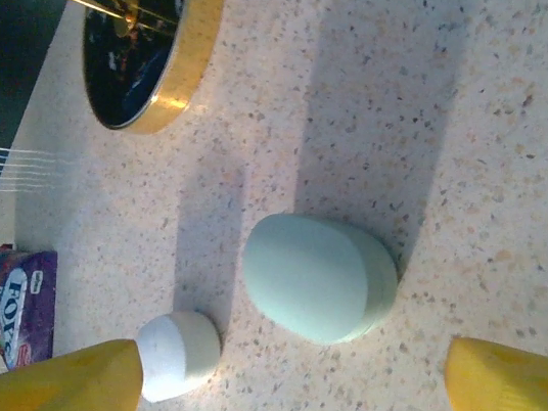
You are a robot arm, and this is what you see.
Input: Looking across the image horizontally, which side of the closed white case located at <178, 354> are the gripper fingers on?
Output: right
Input: On screen, is the closed white case located at <178, 354> positioned down or up compared with the closed mint case located at <316, 277>?
Output: down
Input: Would a person carrying the closed white case located at <178, 354> over to the closed mint case located at <316, 277> have to move it toward the right or the left side of the photo?
Output: right
